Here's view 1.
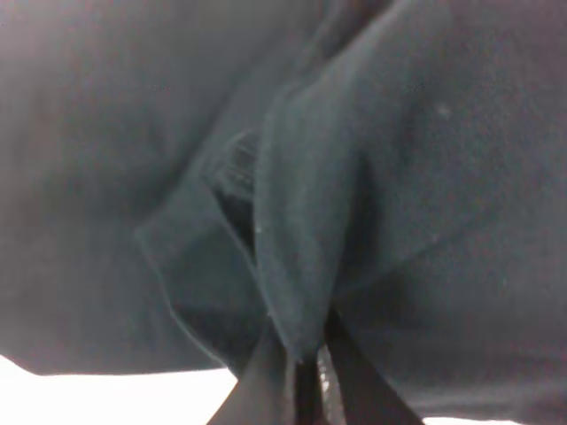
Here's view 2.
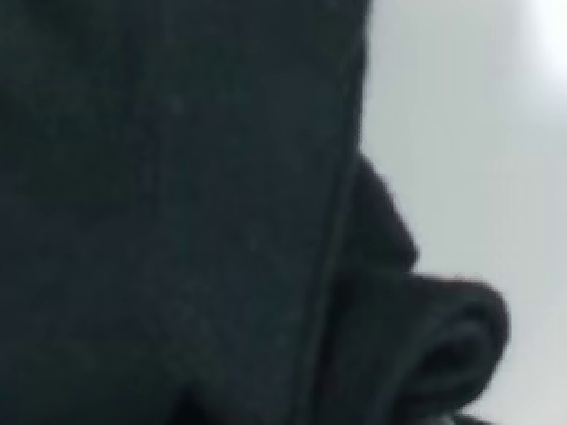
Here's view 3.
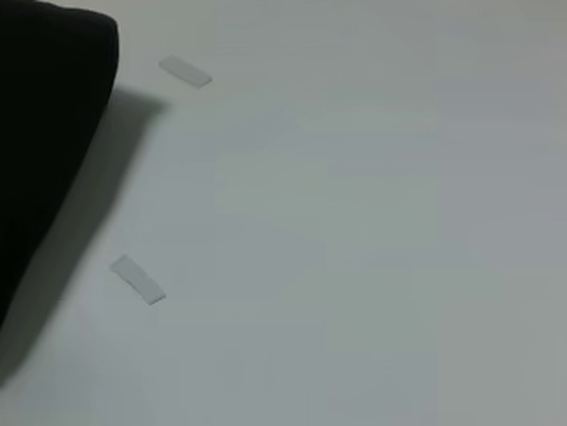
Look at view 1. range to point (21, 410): 29.3 cm.
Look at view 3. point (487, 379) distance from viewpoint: 45.2 cm.
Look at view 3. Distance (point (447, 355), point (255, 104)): 18.1 cm.
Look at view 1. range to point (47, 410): 28.9 cm.
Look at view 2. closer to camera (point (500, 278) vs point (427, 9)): Point (427, 9).
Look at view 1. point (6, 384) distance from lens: 28.9 cm.
